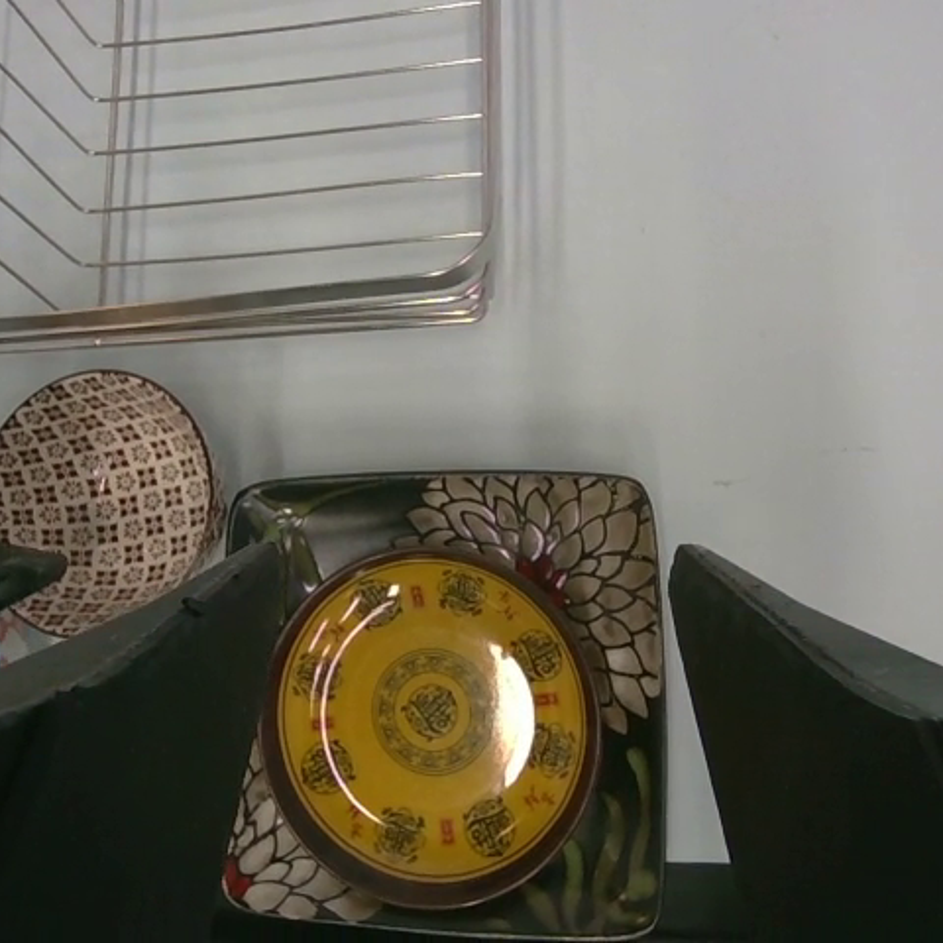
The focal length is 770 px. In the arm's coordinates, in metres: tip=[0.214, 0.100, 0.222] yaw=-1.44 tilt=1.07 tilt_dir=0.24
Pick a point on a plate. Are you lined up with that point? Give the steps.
Plate: pixel (429, 727)
Spot straight below the gripper: (556, 576)
Error right in the picture ≈ -0.057 m
Error up in the picture ≈ -0.065 m
Picture right, in the arm's axes = (cos(yaw), sin(yaw)) = (cos(-1.44), sin(-1.44)) = (0.130, -0.991)
Picture up, in the arm's axes = (-sin(yaw), cos(yaw)) = (0.991, 0.130)
Move = error right × picture right + error up × picture up = -0.057 × (0.130, -0.991) + (-0.065) × (0.991, 0.130) = (-0.072, 0.048) m
New position = tip + move = (0.214, 0.100) + (-0.072, 0.048) = (0.142, 0.148) m
Length of the move = √((-0.072)² + 0.048²) = 0.087 m
Lined up (within 0.02 m)? 0.087 ≥ 0.02, so no
